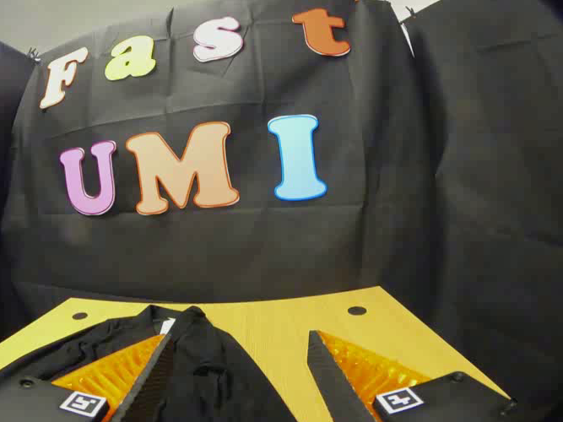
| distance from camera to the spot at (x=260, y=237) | 34.0 inches |
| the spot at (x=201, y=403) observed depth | 13.0 inches |
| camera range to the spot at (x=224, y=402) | 13.6 inches |
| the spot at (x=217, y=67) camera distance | 32.3 inches |
